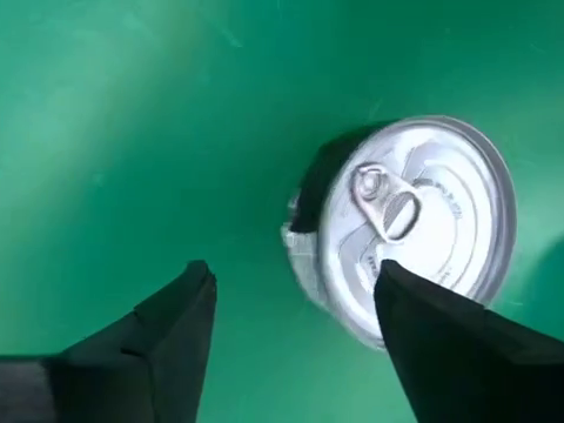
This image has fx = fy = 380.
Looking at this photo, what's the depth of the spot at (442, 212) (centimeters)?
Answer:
14.7
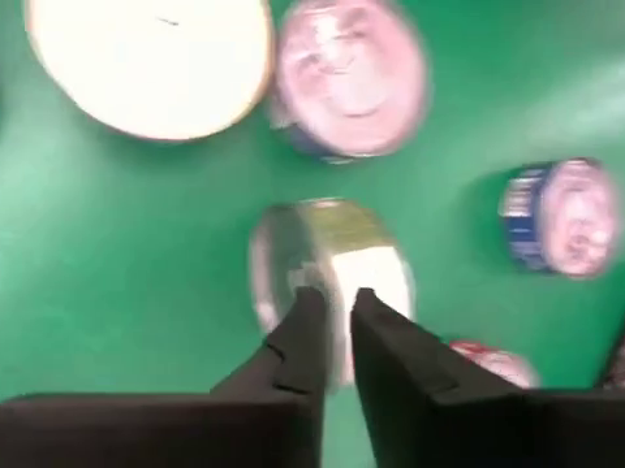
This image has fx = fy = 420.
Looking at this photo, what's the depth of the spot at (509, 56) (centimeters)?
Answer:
30.7
